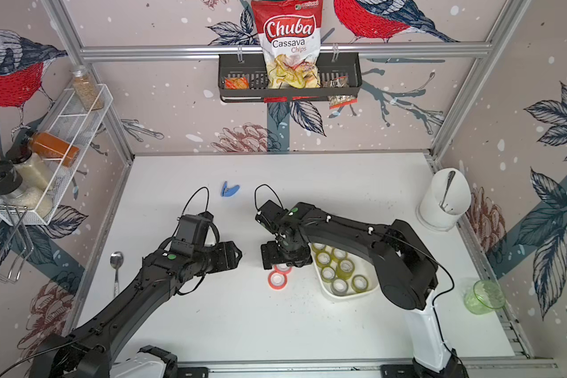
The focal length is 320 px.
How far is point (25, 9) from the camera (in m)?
0.774
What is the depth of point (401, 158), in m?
1.225
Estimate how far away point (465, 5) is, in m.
0.880
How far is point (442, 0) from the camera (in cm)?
85.5
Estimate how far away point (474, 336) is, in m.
0.815
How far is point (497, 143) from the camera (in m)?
0.943
